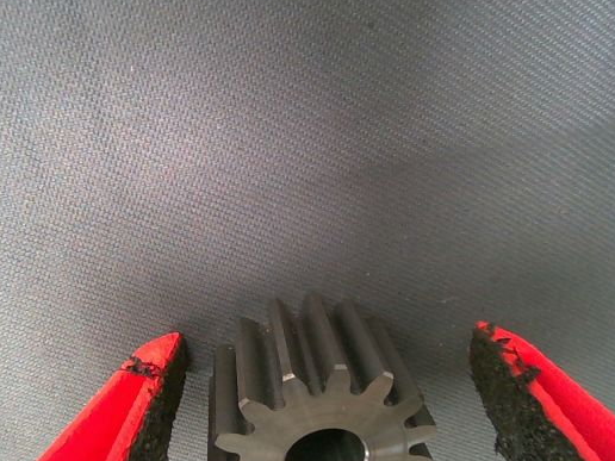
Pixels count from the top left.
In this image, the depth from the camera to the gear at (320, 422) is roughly 81 mm.
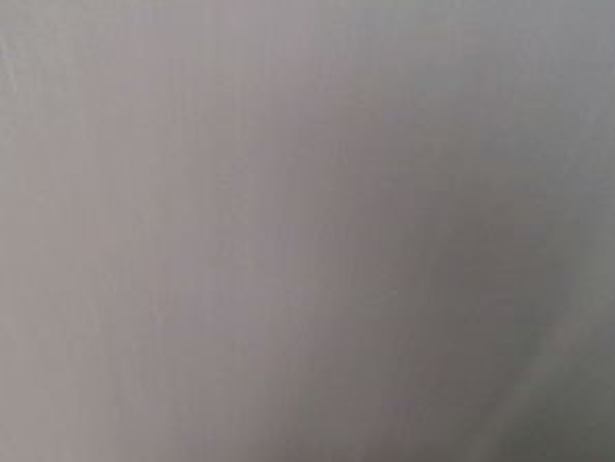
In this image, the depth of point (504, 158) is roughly 192 mm.
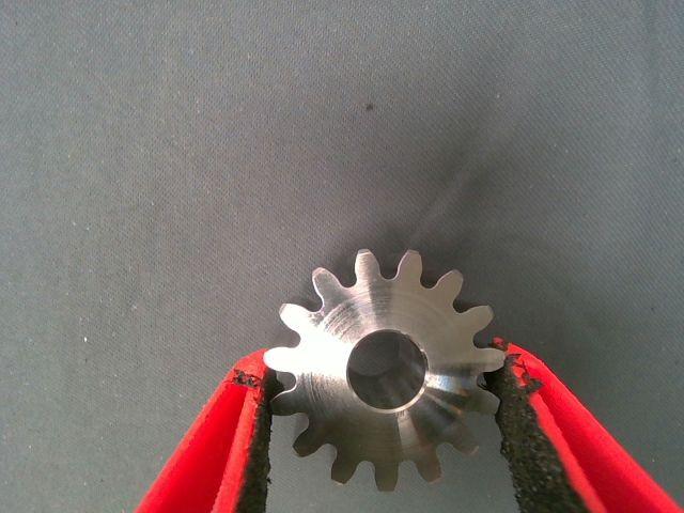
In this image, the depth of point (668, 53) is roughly 122 mm.
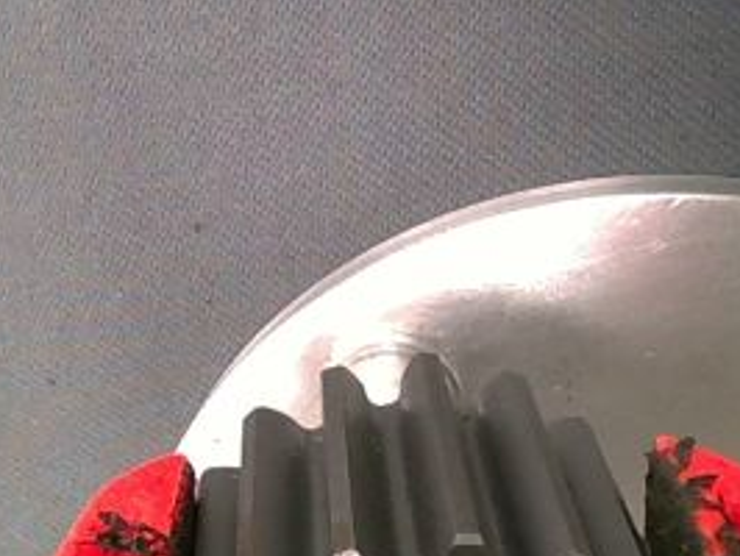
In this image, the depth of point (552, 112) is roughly 121 mm.
